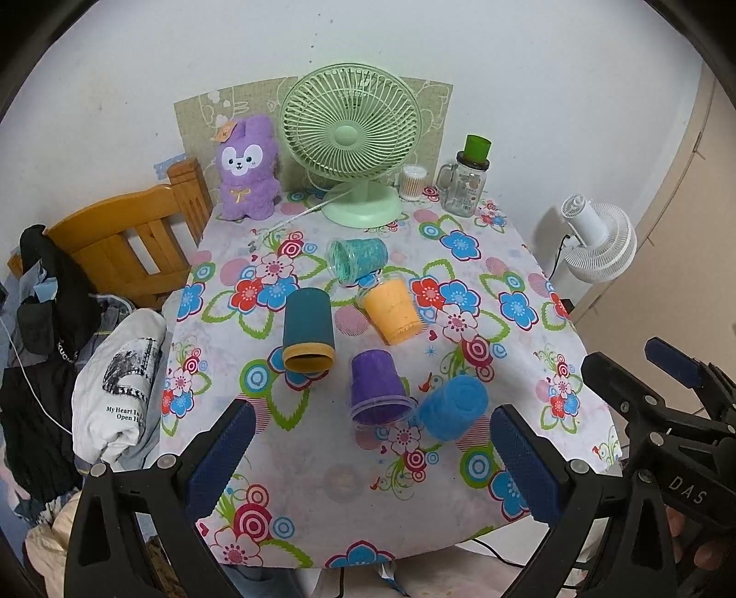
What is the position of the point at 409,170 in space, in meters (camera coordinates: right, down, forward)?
(0.087, -0.335, 0.566)

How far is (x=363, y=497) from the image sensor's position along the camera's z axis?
0.938 ft

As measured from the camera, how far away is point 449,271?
19.47 inches

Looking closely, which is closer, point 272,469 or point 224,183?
point 272,469

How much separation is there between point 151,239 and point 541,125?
1095 mm

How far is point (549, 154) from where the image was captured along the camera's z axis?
1.958 feet

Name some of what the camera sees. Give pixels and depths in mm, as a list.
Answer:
- green desk fan (352,138): 347 mm
- flowered tablecloth (497,257): 527 mm
- blue cup (453,407): 276 mm
- purple plush toy (249,170): 465 mm
- cotton-swab jar (413,181): 574 mm
- orange cup (393,310): 369 mm

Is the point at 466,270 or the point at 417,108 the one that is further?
the point at 466,270

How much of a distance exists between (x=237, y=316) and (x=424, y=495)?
1.222 feet

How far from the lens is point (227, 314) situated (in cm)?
41.5

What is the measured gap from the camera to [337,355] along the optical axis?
1.279ft

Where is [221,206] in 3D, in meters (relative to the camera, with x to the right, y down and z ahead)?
(-0.367, -0.280, 0.583)

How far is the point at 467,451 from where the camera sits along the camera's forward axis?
0.321 meters

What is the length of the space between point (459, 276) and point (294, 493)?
1.423 feet

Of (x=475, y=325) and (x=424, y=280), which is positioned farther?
(x=424, y=280)

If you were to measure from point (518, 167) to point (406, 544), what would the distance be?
88.5cm

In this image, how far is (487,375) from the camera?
383mm

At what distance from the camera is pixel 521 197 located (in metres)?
0.731
